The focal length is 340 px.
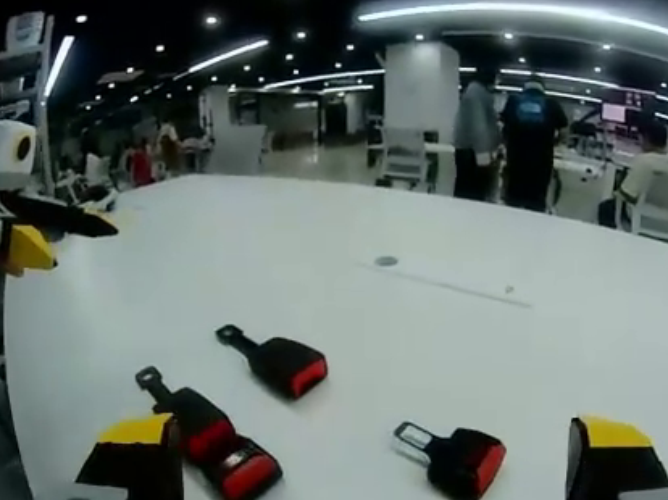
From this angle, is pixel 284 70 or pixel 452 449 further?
pixel 284 70

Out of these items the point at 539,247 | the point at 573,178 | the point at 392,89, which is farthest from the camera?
the point at 392,89

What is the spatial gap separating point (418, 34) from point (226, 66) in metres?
3.613

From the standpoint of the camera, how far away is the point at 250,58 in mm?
5589

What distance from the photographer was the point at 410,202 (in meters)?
1.021

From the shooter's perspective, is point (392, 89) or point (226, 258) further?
point (392, 89)

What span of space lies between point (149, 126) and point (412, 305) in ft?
21.768

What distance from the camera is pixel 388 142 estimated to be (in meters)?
3.071

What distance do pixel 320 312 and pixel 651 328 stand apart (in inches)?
19.99

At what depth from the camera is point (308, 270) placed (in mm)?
579

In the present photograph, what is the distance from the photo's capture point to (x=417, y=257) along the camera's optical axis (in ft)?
2.012

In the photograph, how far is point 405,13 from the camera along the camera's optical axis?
12.450 ft

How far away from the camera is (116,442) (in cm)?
7.3

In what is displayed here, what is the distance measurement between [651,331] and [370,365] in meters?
0.430

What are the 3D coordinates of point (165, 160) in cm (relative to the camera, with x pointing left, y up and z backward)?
(276.4, 149.3, -497.5)

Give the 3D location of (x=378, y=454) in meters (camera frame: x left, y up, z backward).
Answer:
(-0.033, -0.164, -0.237)

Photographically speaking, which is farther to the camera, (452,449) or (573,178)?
(573,178)

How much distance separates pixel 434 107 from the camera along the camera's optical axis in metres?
4.505

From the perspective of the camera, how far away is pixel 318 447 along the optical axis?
0.248 meters

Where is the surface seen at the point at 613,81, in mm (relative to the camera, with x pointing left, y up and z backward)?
(-4603, 3016, -3762)

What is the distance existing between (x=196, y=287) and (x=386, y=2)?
4801mm

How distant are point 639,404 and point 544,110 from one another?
2635 millimetres

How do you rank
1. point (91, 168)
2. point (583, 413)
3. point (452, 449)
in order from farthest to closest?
point (91, 168) > point (583, 413) > point (452, 449)
